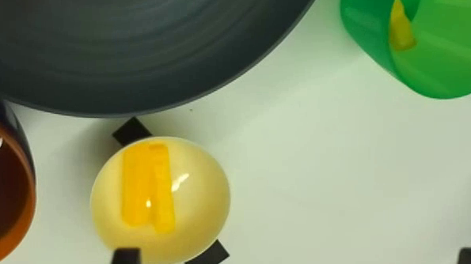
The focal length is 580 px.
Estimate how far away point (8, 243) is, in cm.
26.4
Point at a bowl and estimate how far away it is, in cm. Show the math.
Position in the image: (200, 194)
Endpoints: (98, 173), (223, 227)
Apparent span = √((223 - 98)² + (227 - 173)²) = 136 px
Actual span ≈ 8.1 cm
Depth = focal length · actual span / apparent span = 580 · 8.1 / 136 = 34.5 cm
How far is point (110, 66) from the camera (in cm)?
31.9
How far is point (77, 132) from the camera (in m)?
0.34
